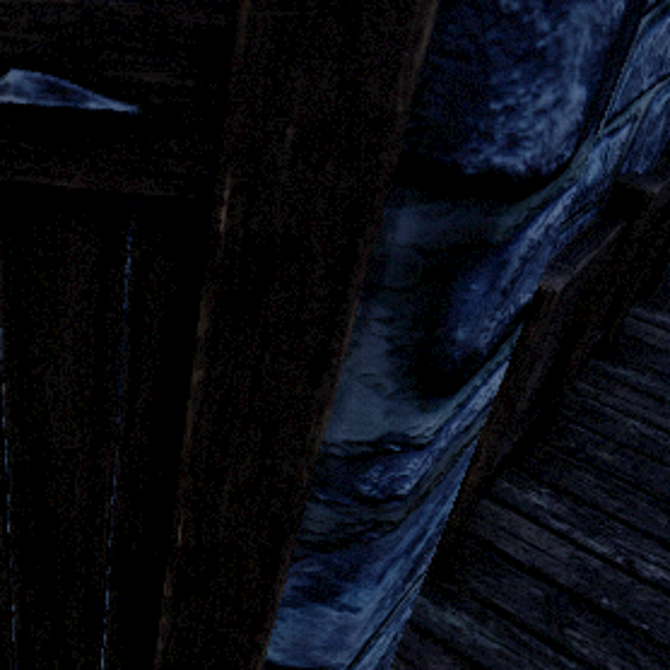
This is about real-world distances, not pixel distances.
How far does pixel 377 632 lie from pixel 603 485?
219cm

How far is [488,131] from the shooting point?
78 cm

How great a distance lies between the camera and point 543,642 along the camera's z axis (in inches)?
101

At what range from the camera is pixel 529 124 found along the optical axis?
785 millimetres

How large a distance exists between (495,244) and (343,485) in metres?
0.35

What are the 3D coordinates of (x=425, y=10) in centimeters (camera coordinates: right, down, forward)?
(5, -22, 56)

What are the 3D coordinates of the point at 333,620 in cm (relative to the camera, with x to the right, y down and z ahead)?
(-1, 42, 115)

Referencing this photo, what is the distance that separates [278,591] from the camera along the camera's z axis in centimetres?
87

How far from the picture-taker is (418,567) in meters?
1.40

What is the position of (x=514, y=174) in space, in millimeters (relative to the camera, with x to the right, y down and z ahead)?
(163, -154, 811)

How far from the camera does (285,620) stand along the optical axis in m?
1.13

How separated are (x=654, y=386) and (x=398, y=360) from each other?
346 centimetres

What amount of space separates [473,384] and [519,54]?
0.46 meters

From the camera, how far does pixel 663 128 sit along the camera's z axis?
3303 mm

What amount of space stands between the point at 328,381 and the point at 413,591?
89 centimetres

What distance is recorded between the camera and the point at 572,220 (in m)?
2.56

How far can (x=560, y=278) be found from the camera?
84.0 inches
